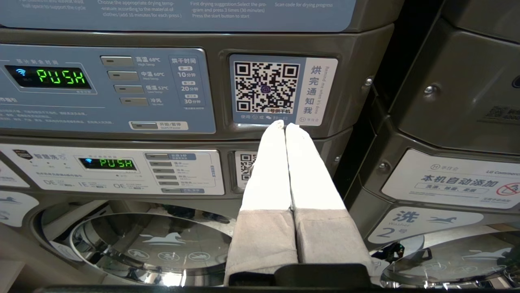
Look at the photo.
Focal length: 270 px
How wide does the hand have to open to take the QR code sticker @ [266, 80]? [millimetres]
Approx. 61 mm

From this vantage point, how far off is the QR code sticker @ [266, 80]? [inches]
Approx. 10 in

